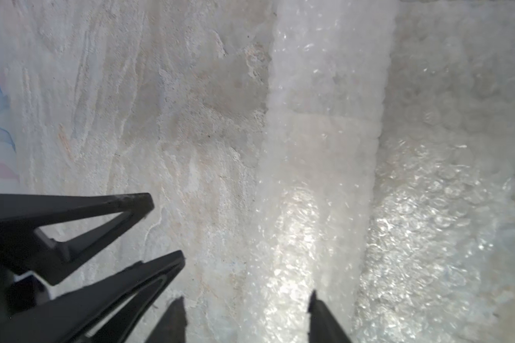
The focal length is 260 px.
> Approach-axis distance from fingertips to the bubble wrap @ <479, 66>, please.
0.101 m from the fingertips.
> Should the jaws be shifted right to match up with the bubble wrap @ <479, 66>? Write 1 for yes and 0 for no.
1
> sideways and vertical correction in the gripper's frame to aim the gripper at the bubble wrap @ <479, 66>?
Go 0.130 m to the right and 0.070 m up.
